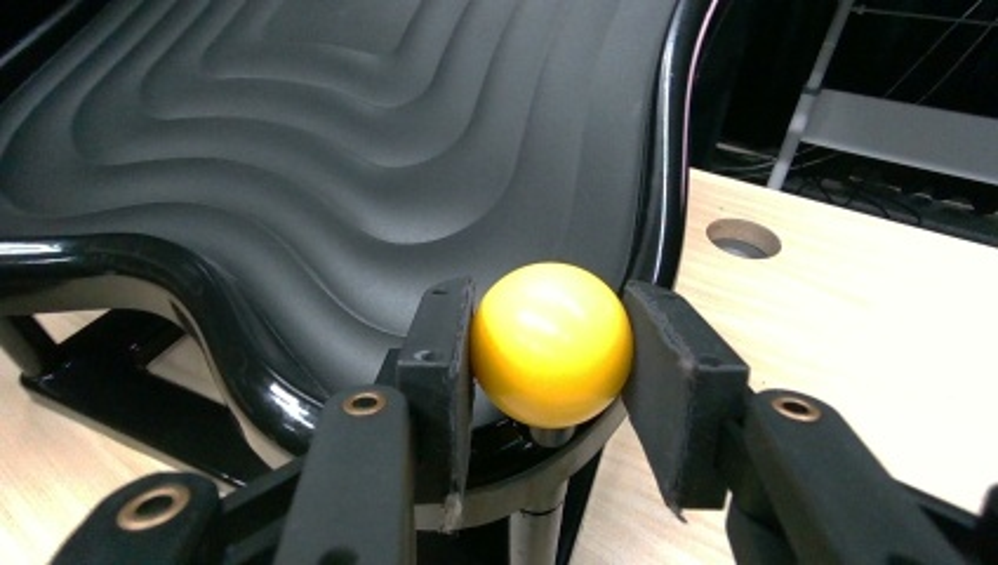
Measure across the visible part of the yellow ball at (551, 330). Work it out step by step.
Physical span: about 2.8 cm
Endpoints: (551, 262), (551, 429)
Span in the image = 429 - 262 = 167 px
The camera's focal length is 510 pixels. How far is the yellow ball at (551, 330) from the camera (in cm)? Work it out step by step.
Distance = focal length * physical span / span in the image = 510 * 2.8 / 167 = 8.6 cm
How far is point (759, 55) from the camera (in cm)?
125.4
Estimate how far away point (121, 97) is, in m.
0.214
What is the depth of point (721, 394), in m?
0.067
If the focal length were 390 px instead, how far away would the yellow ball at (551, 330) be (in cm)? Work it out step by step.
Distance = focal length * physical span / span in the image = 390 * 2.8 / 167 = 6.5 cm
